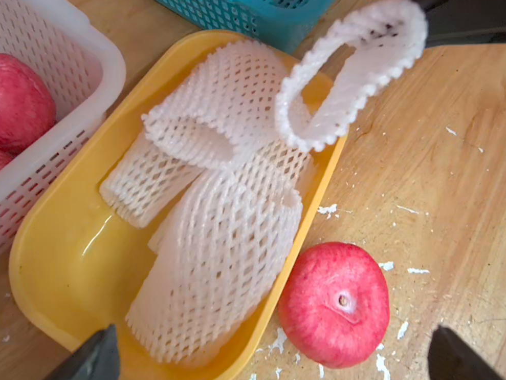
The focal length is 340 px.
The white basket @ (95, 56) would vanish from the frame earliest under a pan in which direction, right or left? Right.
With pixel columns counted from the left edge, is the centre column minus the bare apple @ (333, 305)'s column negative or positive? Negative.
